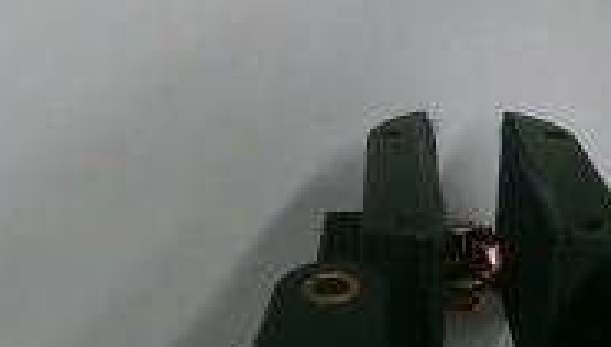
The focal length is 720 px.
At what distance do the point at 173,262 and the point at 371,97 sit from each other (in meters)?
0.043

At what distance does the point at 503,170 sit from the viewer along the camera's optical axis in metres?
0.095

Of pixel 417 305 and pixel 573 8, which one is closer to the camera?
pixel 417 305

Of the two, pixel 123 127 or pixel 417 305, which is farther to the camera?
pixel 123 127

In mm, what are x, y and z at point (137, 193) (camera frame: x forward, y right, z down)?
(122, -27, 3)

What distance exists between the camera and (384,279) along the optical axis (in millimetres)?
71

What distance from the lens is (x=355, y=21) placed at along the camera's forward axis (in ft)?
0.434

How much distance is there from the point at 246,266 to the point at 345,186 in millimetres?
20

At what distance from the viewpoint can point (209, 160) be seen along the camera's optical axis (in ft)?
0.405

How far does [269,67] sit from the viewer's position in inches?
5.10

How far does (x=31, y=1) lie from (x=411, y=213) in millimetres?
92

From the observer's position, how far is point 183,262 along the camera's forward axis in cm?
11.7

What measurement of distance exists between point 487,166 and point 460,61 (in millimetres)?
21

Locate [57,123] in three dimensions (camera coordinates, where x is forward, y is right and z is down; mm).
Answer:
(127, -41, -9)

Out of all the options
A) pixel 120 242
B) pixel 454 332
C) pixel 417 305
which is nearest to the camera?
pixel 417 305

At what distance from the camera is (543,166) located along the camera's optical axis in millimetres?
84

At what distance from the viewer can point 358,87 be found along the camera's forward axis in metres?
0.127

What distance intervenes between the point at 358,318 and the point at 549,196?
0.090 feet

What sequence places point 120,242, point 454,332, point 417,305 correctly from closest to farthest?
point 417,305 → point 454,332 → point 120,242

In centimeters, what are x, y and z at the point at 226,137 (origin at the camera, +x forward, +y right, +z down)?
(12.5, -1.3, -0.6)

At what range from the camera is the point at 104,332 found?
0.374 ft

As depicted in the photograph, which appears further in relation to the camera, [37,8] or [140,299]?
[37,8]

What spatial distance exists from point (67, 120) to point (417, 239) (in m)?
0.076
